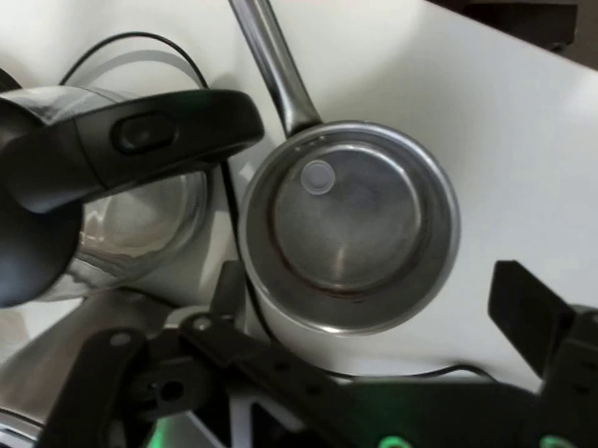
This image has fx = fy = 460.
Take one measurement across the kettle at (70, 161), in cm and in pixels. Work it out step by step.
Actual size ≈ 12.7 cm
Edges: (54, 292), (79, 88)
Size in the image = √((79 − 54)² + (292 − 88)²) = 206 px
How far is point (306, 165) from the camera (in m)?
0.382
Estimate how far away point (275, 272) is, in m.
0.370
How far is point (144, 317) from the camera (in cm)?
38.1
